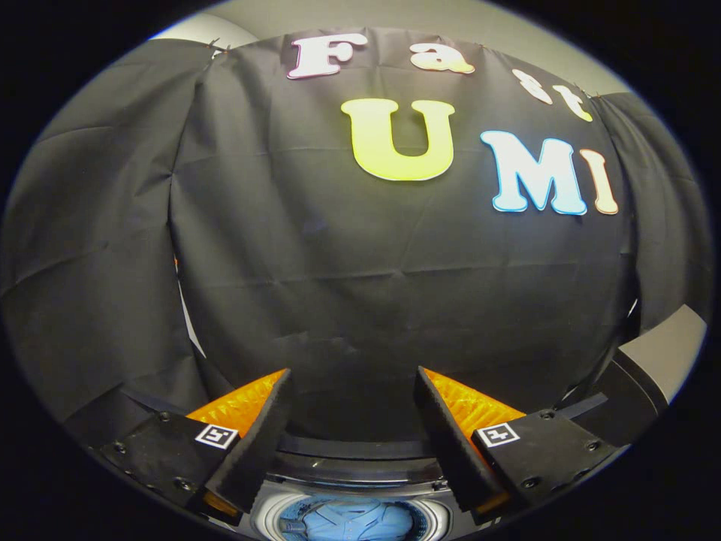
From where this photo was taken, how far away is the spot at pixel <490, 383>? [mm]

The camera is 692 millimeters from the spot at pixel <490, 383>.

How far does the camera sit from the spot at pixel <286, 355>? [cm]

The camera is 63.0 centimeters from the spot at pixel <286, 355>.

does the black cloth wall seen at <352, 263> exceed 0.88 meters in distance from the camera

no

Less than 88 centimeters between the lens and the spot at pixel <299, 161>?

yes

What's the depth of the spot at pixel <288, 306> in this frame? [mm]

Somewhere near 622 millimeters.

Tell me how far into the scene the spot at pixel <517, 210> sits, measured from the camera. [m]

I'd estimate 0.596 meters.

